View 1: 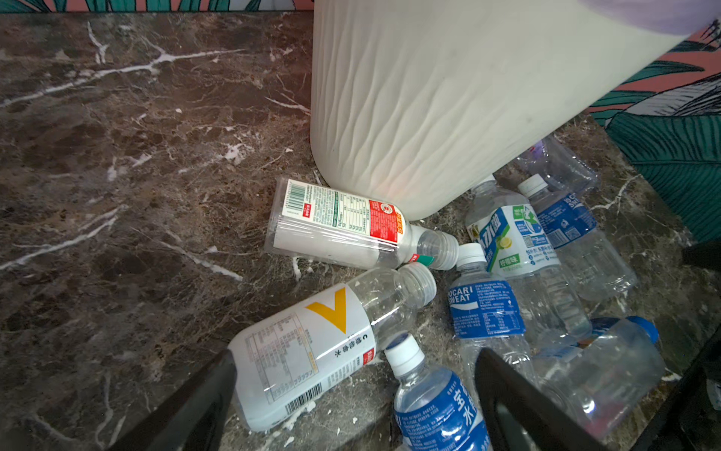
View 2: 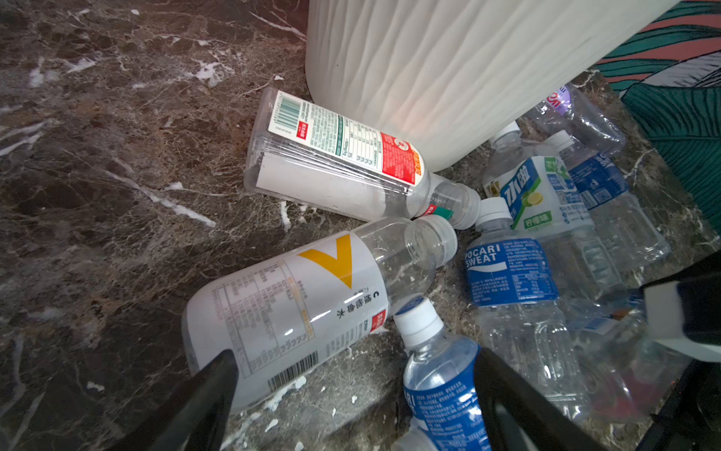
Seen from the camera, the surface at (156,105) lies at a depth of 214 mm.
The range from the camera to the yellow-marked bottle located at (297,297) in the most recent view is 132 mm.
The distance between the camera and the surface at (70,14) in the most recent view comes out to 216 mm.
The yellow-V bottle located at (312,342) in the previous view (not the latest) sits 183 mm from the camera.
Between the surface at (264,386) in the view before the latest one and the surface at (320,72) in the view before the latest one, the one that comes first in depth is the surface at (264,386) in the view before the latest one.
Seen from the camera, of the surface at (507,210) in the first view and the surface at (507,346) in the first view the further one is the surface at (507,210) in the first view.
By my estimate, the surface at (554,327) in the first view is 253 mm from the camera.
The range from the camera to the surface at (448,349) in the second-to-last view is 276 mm.
